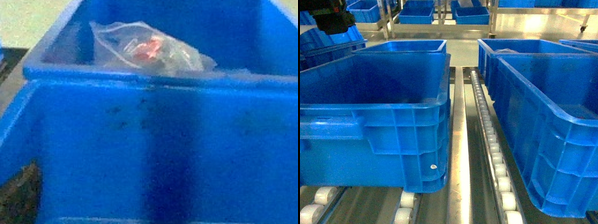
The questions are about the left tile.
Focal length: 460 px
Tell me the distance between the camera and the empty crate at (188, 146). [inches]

18.3

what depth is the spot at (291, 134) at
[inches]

18.0

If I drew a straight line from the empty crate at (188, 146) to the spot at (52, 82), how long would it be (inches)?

5.7

